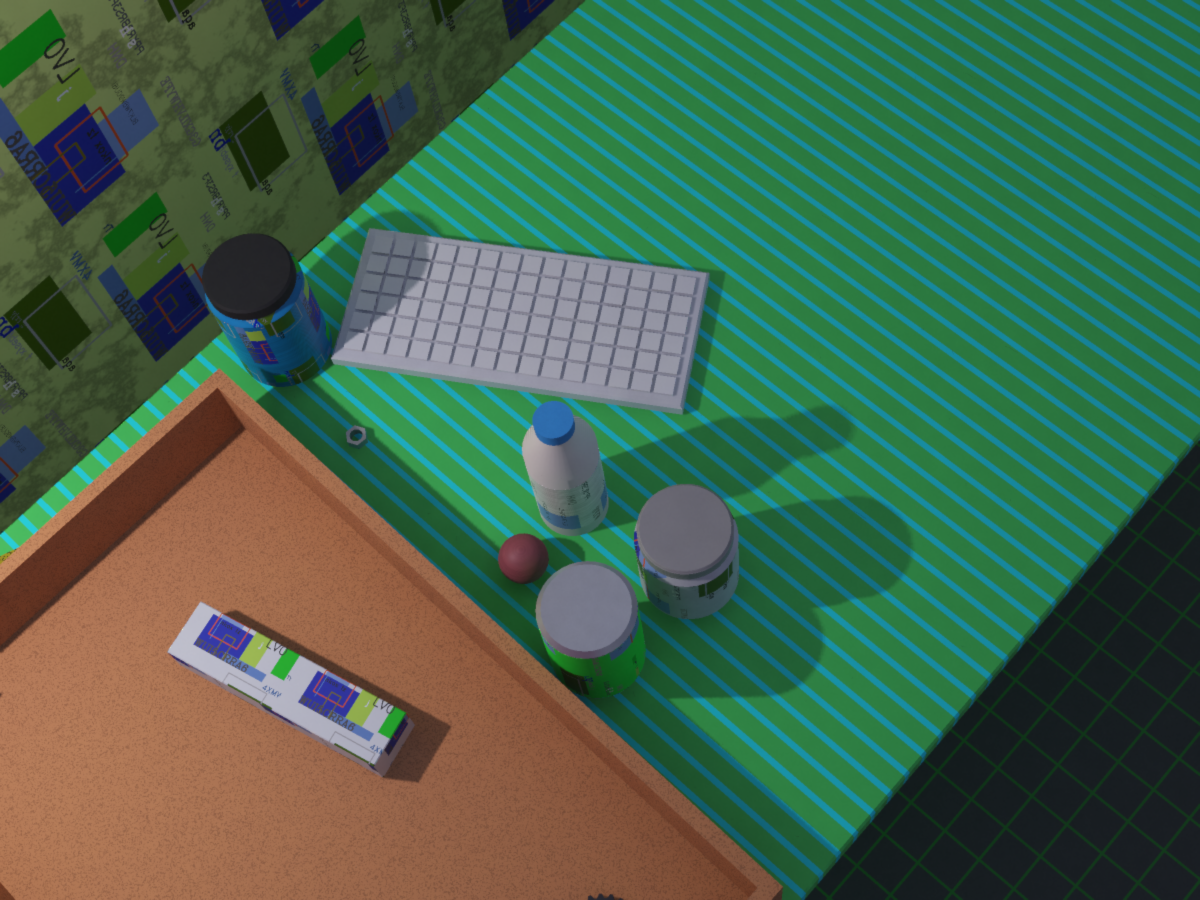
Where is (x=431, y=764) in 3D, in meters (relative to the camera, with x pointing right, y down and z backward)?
(-0.128, 0.239, -1.293)

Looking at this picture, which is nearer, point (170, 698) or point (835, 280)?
point (170, 698)

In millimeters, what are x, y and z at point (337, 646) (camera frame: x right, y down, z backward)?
(-206, 155, -1339)

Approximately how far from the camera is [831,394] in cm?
140.0

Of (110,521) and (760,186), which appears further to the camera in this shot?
(760,186)

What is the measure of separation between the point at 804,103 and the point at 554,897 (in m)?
0.726

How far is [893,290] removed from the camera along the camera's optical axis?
1435mm

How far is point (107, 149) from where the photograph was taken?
171.7 cm

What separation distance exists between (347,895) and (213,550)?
30.4 centimetres

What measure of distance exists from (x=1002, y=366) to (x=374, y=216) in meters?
0.559

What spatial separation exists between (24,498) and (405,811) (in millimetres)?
902

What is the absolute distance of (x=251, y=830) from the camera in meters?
1.284

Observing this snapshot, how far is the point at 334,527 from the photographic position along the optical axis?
54.37 inches

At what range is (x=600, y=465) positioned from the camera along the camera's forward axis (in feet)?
4.269

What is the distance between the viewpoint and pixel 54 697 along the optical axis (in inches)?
52.77

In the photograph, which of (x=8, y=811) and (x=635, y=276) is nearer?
(x=8, y=811)

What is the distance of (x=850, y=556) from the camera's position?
1.340 meters
